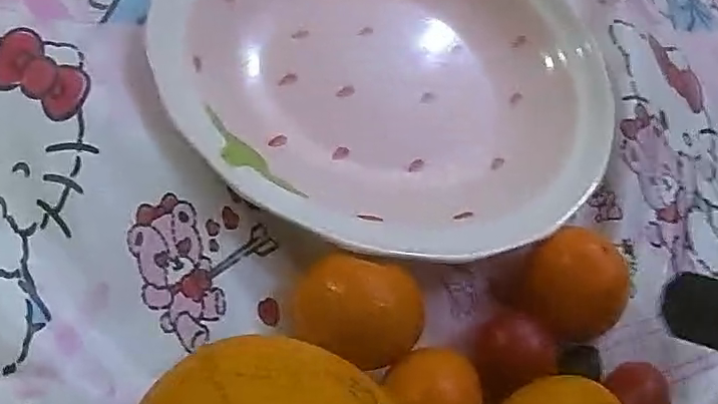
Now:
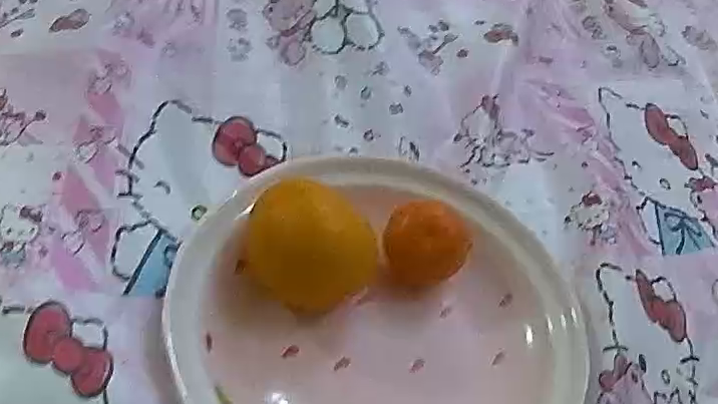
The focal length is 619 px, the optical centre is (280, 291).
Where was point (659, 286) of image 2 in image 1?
[673, 54]
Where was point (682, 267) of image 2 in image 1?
[694, 43]
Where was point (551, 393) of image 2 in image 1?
[574, 131]
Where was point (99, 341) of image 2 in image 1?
[74, 62]
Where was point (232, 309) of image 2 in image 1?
[222, 36]
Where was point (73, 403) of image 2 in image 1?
[44, 126]
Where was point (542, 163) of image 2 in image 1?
out of view
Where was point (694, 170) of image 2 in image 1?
out of view
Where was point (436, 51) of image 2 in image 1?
out of view
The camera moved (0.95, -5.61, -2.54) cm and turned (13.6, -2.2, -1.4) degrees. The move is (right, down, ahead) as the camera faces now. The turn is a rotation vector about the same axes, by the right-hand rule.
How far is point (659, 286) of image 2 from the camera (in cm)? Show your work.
In image 1: (673, 54)
Lens distortion: too large to triangulate
Estimated depth ≈ 31.6 cm
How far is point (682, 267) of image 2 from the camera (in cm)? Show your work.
In image 1: (694, 43)
Lens distortion: too large to triangulate
Estimated depth ≈ 32.5 cm
